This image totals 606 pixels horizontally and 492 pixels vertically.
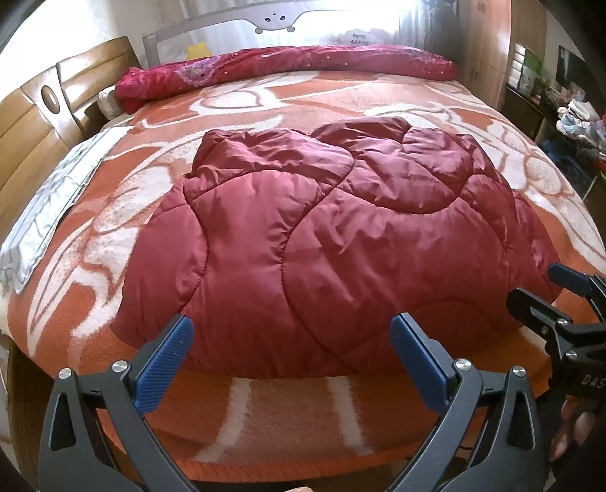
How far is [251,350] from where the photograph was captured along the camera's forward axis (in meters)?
0.14

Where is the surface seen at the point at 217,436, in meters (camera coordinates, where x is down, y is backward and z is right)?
(0.188, -0.168, -0.074)

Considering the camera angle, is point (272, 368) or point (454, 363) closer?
point (454, 363)

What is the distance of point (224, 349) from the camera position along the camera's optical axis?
5.54 inches

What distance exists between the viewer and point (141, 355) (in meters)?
0.07

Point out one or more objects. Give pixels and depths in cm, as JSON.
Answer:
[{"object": "orange-and-white patterned blanket", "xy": [287, 408], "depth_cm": 18.1}, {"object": "dark red quilted padded coat", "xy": [303, 242], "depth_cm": 16.2}]

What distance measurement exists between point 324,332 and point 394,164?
0.17 metres

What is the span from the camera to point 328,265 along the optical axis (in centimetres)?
15.0

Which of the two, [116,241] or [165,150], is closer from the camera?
[116,241]

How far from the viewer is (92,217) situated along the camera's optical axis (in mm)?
381

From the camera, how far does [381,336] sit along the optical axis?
5.31 inches

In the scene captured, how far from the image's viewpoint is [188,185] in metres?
0.23

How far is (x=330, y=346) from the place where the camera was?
0.14 metres

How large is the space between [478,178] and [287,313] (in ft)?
0.83

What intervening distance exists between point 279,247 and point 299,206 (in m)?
0.04

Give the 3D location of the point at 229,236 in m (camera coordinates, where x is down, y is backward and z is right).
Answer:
(-0.009, -0.173, -0.047)

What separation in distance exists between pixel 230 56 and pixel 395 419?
1.32 meters

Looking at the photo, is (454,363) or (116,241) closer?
(454,363)
